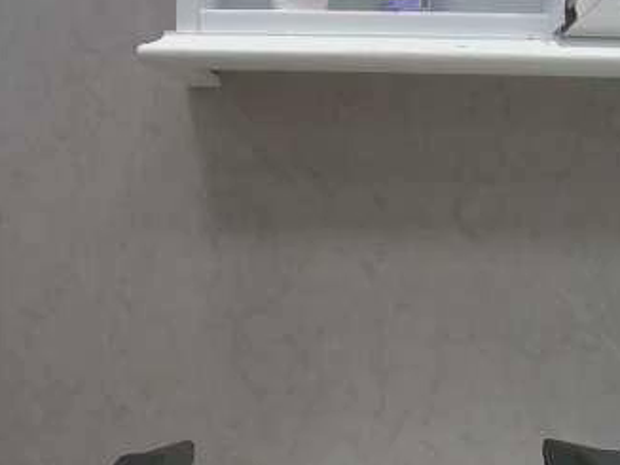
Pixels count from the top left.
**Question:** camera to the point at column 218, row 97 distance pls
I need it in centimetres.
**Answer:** 64.3

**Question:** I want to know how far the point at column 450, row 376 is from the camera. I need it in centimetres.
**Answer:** 63.1

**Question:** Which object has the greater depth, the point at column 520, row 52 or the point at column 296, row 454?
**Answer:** point at column 296, row 454

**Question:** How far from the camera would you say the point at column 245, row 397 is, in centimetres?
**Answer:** 65.4

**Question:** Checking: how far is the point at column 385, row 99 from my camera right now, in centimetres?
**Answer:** 62.7

